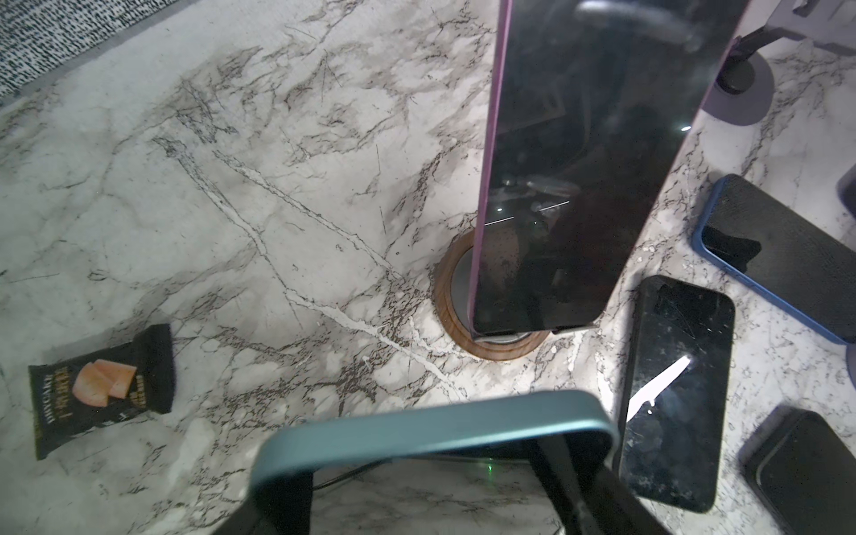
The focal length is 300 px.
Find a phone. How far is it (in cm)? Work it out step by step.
Pixel: (679, 359)
Opposite edges: (624, 387), (725, 399)
Apparent size = sqrt((725 - 624)^2 + (399 - 387)^2) = 102 px
Actual size ≈ 7.4 cm
Depth = focal length * actual size / apparent size = 300 * 7.4 / 102 = 21.8 cm
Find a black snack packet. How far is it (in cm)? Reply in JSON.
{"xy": [96, 388], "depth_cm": 17.5}
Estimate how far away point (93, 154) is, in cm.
21.8
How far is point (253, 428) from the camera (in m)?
0.197
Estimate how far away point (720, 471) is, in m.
0.215
